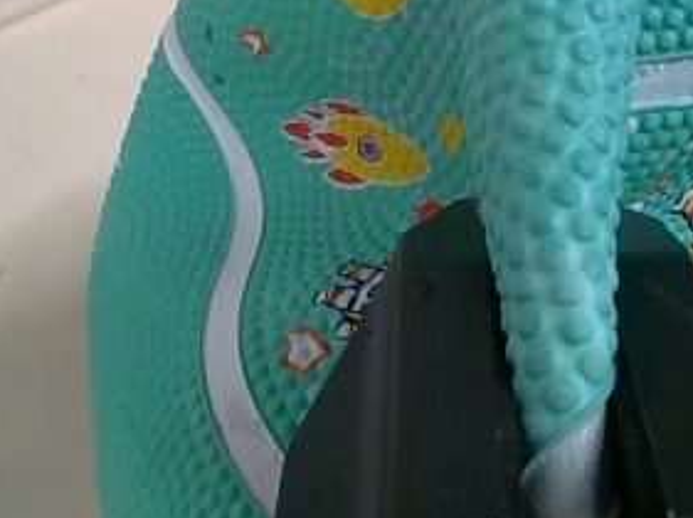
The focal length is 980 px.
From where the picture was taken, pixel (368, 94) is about 0.117 m away.
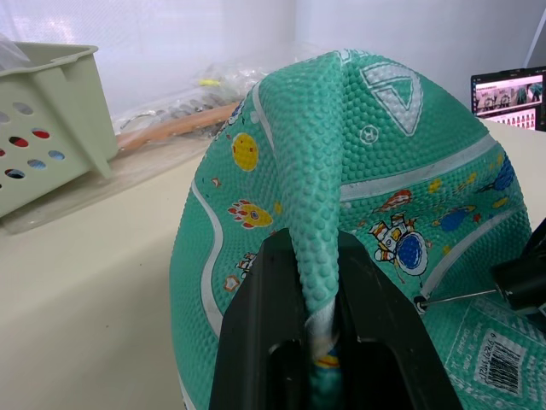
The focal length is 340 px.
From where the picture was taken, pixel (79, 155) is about 0.280 m away.
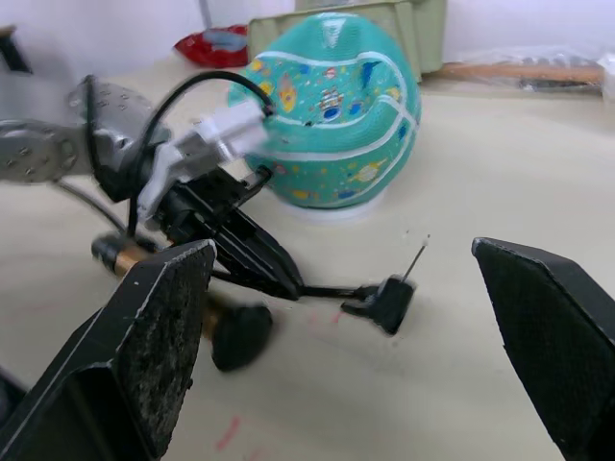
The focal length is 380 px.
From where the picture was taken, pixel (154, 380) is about 0.066 m away.
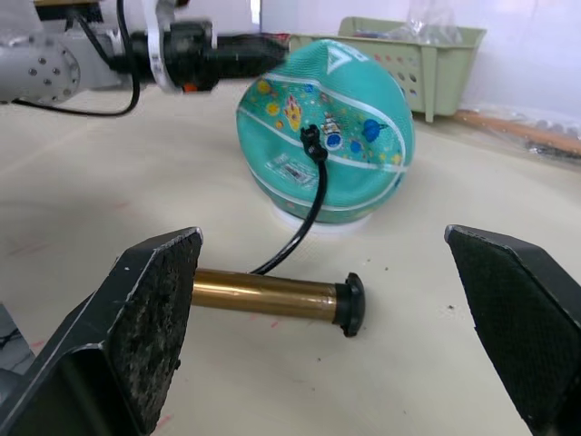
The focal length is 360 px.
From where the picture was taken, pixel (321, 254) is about 0.326 m away.
